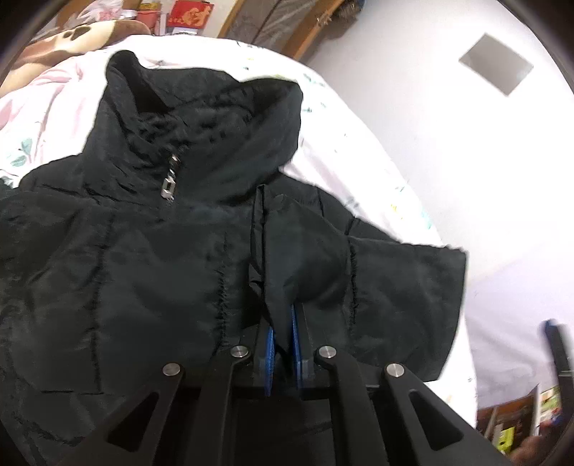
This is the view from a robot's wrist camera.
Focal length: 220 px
Q1. Give me the depth of the surface at (421,337). In millimeters, please. Reply in plain English.
A1. Roughly 154mm from the viewpoint.

Q2. Estimate the distance between the camera and the black jacket @ (144,258). In millimeters, please. Reply in plain English.
A2. Estimated at 126mm.

Q3. Depth to the bed @ (359,151), please. In millimeters, please. Reply in plain English.
A3. Looks like 405mm.

Q4. I'm checking: the surface at (458,284) further than 80mm from the camera?
A4. Yep

Q5. Please identify which of the surface at (287,172) and the surface at (224,283) is nearest the camera. Reply in plain English.
A5. Going with the surface at (224,283).

Q6. Give me the depth of the surface at (308,377). In millimeters, please. Reply in plain English.
A6. Around 67mm.

